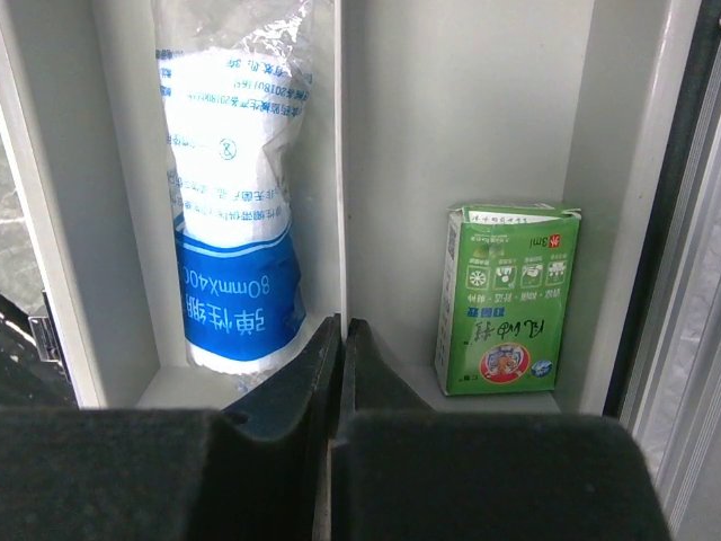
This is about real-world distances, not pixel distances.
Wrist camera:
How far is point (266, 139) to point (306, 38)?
about 1.0 inches
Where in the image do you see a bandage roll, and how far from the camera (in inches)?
(232, 225), 4.6 inches
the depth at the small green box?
about 5.4 inches
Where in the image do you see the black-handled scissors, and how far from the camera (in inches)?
not in frame
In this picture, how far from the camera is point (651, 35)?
about 4.2 inches
